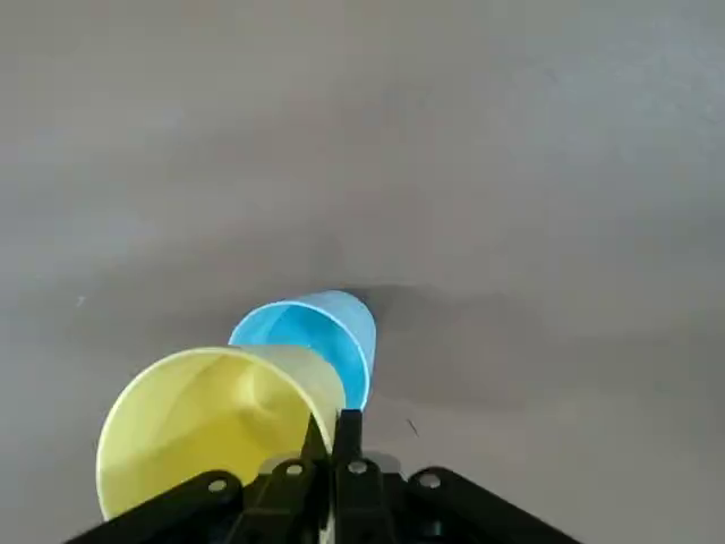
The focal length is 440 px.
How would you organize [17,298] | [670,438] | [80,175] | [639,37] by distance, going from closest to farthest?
[639,37] → [670,438] → [80,175] → [17,298]

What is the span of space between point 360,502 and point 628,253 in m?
0.238

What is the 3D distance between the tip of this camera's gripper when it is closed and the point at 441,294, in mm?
149

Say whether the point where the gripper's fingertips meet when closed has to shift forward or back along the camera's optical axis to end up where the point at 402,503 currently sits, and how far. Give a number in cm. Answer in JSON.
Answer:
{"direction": "back", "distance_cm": 5.4}

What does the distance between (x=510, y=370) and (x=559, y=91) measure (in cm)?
17.3

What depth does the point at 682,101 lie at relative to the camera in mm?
242

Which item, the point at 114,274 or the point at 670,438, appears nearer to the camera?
the point at 670,438

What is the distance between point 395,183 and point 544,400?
0.170m

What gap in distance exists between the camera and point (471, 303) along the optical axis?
11.14 inches

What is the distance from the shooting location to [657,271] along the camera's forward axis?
0.257 m

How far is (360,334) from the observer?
0.237 m

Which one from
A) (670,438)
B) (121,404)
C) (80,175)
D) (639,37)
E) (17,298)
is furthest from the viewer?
(17,298)

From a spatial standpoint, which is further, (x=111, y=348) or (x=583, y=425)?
(x=111, y=348)

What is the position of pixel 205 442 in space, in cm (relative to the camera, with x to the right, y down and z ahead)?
(-6.4, 6.8, 17.7)

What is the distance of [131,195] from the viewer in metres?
0.321

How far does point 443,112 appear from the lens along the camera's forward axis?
0.882 feet

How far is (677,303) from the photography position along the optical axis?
25.8 cm

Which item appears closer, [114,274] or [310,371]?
[310,371]

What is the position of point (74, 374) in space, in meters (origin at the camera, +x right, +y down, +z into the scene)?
(-0.238, 0.083, 0.357)

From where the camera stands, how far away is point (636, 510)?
28.1cm

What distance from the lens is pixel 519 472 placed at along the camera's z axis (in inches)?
11.55

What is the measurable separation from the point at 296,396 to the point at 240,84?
211mm

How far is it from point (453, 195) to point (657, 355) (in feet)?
0.516

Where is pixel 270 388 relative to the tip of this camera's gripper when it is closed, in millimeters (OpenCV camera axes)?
(-34, -3, 42)

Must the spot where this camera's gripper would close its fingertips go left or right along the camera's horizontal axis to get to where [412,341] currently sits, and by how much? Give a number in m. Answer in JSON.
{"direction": "right", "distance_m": 0.041}

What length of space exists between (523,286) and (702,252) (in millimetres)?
100

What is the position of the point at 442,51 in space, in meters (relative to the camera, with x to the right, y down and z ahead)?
(0.047, -0.134, 0.263)
